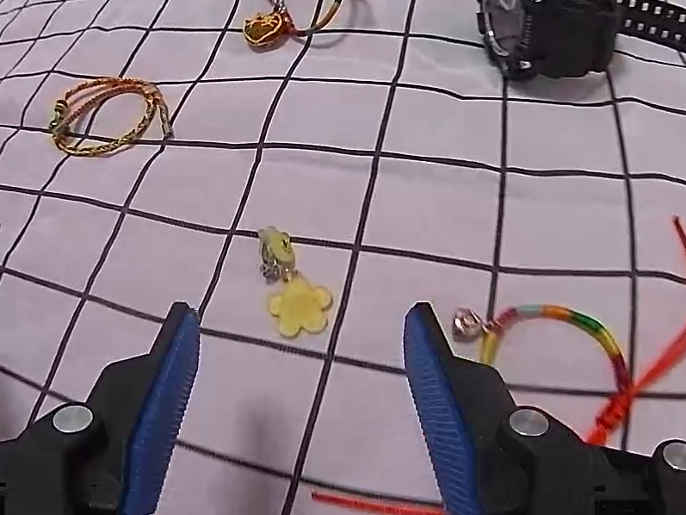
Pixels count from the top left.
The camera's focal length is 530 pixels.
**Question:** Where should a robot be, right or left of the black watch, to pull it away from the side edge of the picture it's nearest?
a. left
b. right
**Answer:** a

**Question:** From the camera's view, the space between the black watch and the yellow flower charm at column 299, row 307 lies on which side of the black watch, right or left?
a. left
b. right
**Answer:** a

